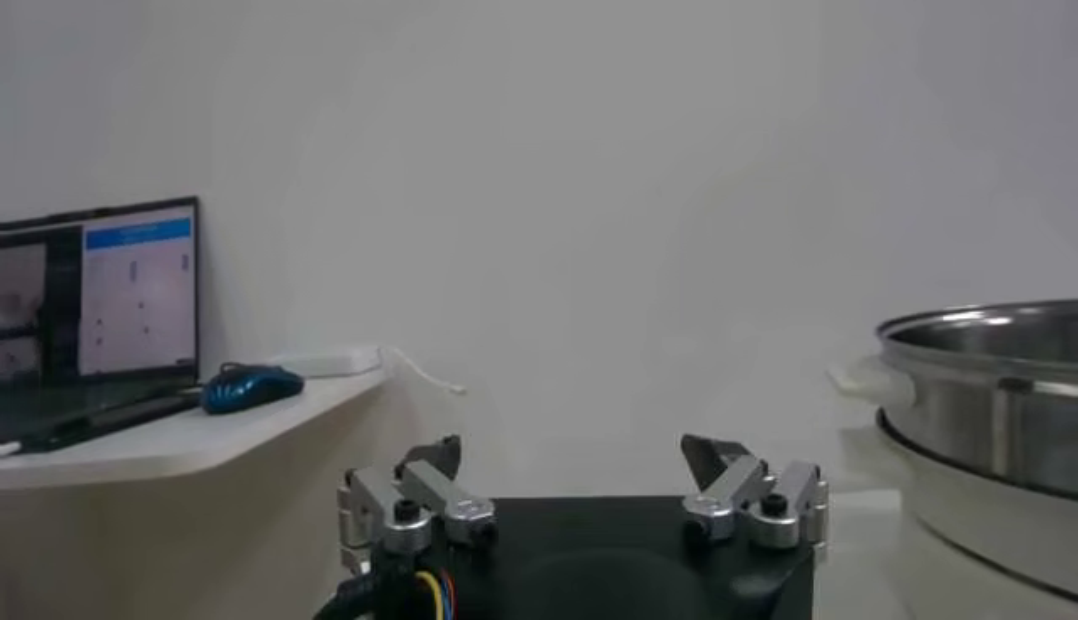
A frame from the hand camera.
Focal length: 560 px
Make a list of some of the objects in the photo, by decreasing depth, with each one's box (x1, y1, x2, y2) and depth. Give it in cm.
1. black laptop: [0, 197, 199, 452], 67.6 cm
2. white power adapter: [270, 345, 467, 396], 61.5 cm
3. blue computer mouse: [202, 364, 305, 414], 47.5 cm
4. metal steamer pot: [830, 300, 1078, 601], 31.2 cm

